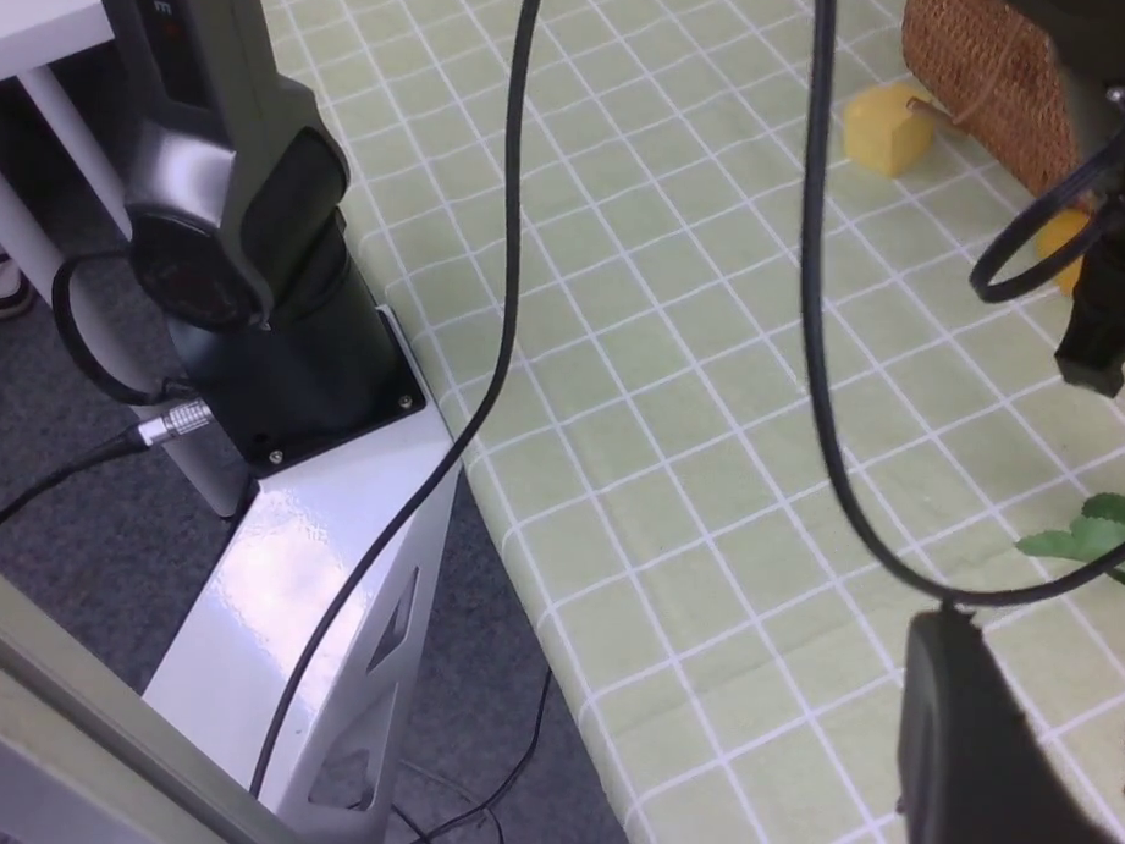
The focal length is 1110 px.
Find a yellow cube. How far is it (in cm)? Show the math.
Position in the image: (886, 127)
Opposite edges: (888, 84), (888, 176)
Size in the image = 176 - 84 = 92 px
True size: about 5.0 cm
Distance from the camera = focal length * true size / size in the image = 1110 * 5.0 / 92 = 60.3 cm
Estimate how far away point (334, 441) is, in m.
0.59
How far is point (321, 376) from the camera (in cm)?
55.0
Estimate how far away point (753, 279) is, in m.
0.61
